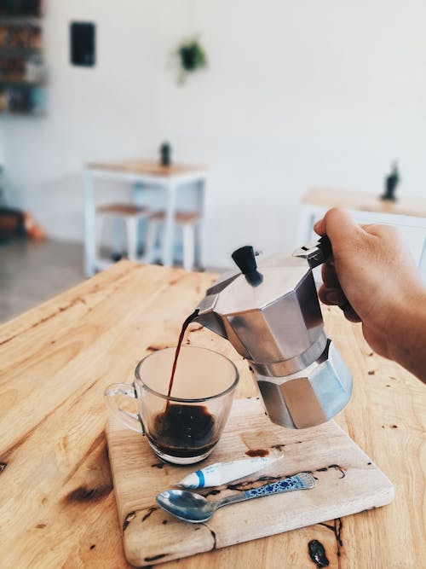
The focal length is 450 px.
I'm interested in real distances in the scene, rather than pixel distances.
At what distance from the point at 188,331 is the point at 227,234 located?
3033 millimetres

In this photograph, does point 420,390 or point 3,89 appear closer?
point 420,390

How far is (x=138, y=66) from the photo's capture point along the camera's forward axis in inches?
147

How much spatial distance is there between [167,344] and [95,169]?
99.9 inches

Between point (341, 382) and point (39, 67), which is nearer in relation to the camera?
point (341, 382)

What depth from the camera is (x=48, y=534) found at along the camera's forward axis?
0.45 meters

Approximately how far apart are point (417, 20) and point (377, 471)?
3.46m

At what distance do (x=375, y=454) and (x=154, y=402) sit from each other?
316 mm

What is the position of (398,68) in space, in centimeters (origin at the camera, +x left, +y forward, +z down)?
(-132, 318, -154)

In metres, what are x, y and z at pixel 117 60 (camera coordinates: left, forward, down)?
(0.81, 3.79, -1.90)

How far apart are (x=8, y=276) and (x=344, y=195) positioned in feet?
8.16

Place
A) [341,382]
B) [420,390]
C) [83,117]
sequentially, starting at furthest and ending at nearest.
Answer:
1. [83,117]
2. [420,390]
3. [341,382]

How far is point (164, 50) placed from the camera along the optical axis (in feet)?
12.0

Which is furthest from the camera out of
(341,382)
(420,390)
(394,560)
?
(420,390)

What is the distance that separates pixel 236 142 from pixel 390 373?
314 cm

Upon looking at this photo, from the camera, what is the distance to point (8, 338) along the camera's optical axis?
0.83 metres

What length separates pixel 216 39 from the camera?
349 cm

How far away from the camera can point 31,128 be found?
425 cm

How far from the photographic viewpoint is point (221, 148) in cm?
371

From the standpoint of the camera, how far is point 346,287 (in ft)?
1.87

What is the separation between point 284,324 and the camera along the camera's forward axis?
0.48 meters

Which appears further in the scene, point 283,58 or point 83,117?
point 83,117

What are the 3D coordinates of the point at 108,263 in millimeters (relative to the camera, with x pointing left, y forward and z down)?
(809, 3459, -165)
